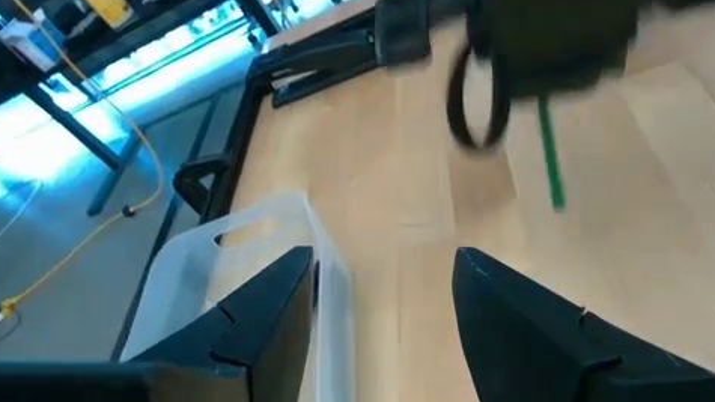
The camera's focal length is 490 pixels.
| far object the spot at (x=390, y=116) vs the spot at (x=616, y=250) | spot at (x=390, y=116) |
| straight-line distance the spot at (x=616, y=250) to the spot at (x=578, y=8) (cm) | 19 |
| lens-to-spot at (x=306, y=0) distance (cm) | 285 |
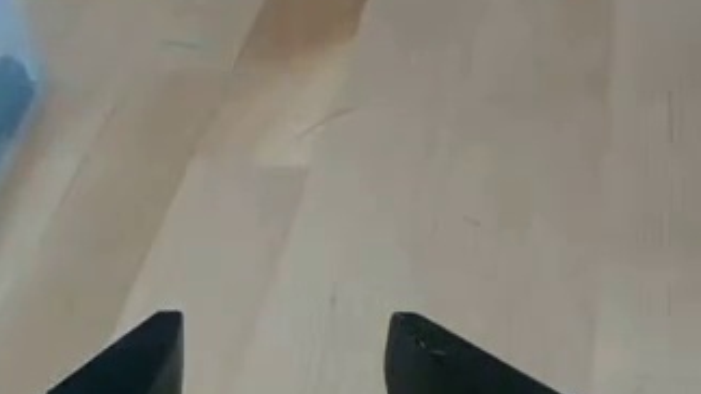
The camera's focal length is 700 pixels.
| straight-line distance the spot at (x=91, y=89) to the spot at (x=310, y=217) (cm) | 13 |
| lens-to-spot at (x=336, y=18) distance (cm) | 30 |
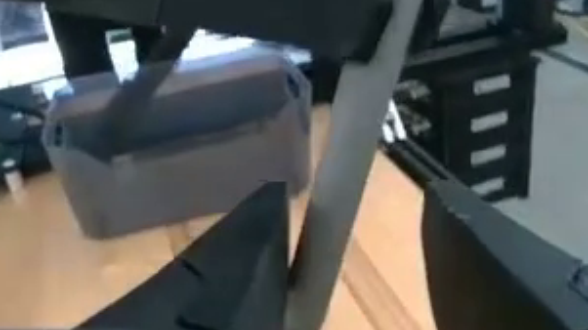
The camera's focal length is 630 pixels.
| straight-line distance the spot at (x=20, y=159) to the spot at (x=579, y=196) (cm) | 157 |
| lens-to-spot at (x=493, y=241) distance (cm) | 8 |
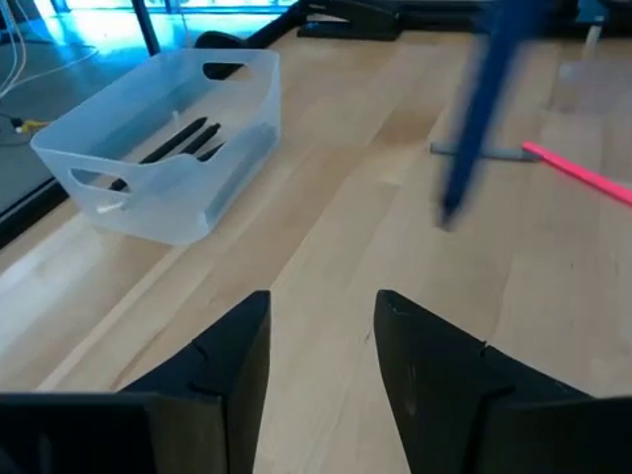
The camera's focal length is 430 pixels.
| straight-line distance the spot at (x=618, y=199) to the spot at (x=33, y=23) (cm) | 448 |
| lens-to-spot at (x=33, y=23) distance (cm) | 347 |
